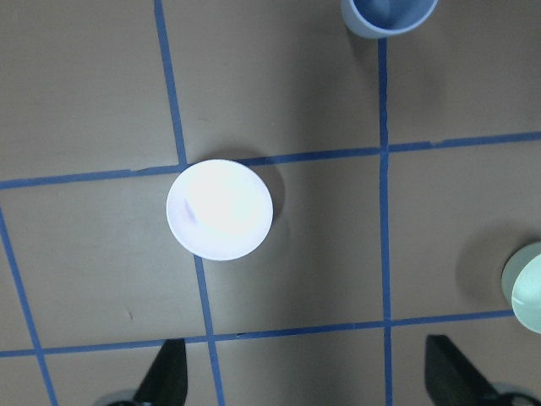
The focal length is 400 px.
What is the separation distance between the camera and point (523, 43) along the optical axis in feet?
1.401

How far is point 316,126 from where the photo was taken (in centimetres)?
45.7

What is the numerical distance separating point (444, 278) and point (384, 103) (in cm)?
24.5

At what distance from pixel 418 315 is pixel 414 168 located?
205mm

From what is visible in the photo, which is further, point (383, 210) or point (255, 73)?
point (383, 210)

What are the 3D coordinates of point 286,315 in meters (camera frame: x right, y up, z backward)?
(0.013, -0.154, -0.534)

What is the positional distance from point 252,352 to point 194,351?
79mm

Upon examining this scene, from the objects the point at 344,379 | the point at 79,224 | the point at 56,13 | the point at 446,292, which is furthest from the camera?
the point at 344,379

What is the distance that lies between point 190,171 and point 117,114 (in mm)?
110

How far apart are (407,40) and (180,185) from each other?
295mm

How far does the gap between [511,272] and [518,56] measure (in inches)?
10.24

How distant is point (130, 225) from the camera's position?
49.2 centimetres

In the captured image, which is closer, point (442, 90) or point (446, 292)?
point (442, 90)

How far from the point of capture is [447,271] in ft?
1.694

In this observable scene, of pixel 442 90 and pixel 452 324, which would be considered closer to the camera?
pixel 442 90

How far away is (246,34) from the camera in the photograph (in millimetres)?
425

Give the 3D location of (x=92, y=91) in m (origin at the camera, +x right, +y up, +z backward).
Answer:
(-0.208, 0.124, -0.443)

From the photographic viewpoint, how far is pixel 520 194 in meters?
0.485

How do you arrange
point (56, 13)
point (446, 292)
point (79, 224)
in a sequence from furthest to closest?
point (446, 292)
point (79, 224)
point (56, 13)

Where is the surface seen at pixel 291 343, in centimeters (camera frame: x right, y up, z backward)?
(1.9, -19.5, -54.4)

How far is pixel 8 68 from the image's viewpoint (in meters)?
0.434

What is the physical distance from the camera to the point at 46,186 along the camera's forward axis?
0.477 metres

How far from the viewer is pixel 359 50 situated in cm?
43.0
